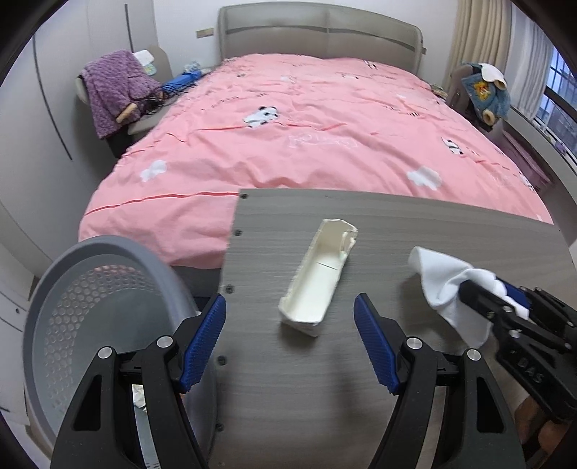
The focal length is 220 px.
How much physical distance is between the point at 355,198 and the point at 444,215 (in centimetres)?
11.9

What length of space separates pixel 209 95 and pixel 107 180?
52.6 centimetres

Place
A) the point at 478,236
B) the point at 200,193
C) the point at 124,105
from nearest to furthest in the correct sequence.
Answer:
the point at 478,236 < the point at 200,193 < the point at 124,105

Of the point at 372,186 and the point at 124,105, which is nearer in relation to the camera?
the point at 372,186

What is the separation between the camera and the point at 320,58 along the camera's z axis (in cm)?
138.7

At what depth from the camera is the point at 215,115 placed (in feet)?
1.76

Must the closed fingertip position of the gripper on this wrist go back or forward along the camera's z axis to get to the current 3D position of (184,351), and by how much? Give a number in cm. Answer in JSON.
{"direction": "back", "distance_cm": 6.0}

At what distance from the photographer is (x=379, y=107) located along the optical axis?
1.881 feet

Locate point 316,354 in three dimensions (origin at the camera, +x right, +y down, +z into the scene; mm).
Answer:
(19, 78, 146)

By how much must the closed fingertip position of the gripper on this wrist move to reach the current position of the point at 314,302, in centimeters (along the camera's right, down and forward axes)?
(1.6, 0.0, 0.4)

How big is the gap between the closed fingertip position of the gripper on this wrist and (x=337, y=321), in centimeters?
5.2

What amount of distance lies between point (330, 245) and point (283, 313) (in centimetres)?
5.9

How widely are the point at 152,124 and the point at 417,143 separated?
1.07 m

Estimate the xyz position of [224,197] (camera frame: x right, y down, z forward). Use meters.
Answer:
(-0.106, -0.081, 0.348)

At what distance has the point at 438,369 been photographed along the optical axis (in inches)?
2.37

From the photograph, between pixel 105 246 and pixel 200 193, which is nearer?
pixel 105 246

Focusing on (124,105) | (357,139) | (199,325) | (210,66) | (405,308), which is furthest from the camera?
(210,66)

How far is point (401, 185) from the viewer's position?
371 millimetres

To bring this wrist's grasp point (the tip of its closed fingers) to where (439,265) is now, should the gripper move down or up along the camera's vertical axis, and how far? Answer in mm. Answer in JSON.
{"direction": "up", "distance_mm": 21}

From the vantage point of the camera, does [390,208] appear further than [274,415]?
Yes

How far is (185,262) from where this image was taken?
0.33 m

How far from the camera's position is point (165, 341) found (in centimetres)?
7.0

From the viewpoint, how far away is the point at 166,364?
0.06 meters

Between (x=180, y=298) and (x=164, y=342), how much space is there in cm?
8.0

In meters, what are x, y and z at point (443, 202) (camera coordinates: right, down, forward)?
(0.201, -0.057, 0.235)

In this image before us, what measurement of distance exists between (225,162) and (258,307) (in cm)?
31.0

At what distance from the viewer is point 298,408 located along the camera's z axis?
0.12 metres
